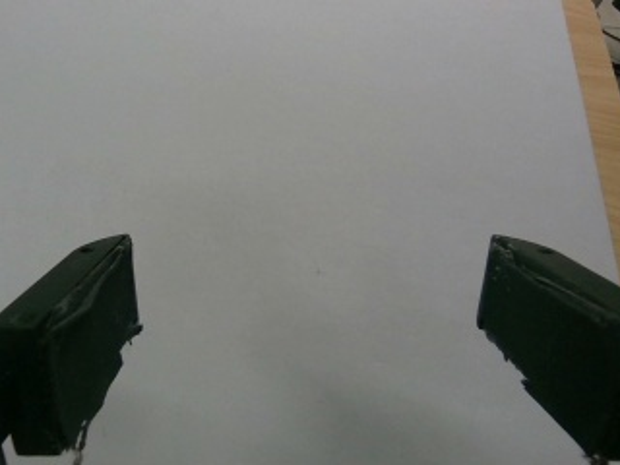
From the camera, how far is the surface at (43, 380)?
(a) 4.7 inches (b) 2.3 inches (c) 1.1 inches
(b)
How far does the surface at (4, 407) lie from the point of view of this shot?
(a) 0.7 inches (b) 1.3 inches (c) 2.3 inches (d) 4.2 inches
(c)
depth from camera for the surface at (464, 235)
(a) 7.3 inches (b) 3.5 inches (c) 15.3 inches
(a)
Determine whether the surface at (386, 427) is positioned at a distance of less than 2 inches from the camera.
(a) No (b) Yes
(a)
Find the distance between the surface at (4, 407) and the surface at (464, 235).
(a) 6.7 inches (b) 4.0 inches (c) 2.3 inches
(a)
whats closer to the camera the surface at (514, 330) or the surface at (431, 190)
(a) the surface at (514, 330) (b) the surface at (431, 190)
(a)
